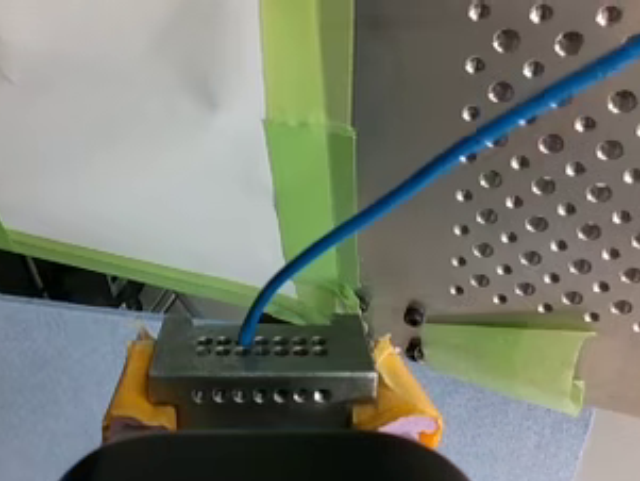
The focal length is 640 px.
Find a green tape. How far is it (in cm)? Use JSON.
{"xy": [517, 360], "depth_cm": 32.9}
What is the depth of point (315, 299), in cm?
38.1
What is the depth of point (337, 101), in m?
0.275
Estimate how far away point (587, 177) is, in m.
0.251
